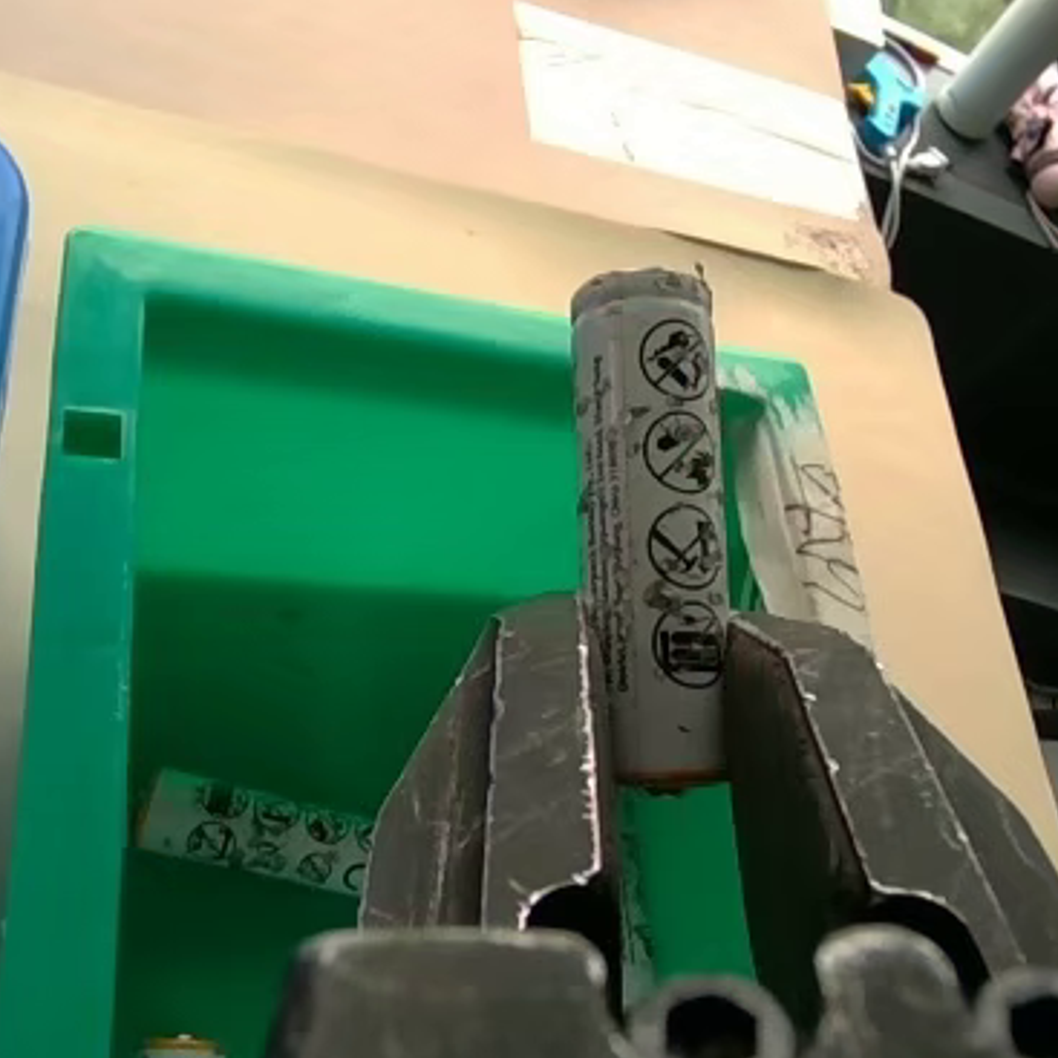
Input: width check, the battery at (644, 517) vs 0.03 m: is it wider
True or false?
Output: false
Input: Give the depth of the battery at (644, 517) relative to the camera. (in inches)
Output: around 4.1 in
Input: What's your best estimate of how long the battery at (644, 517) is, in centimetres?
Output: around 4.9 cm
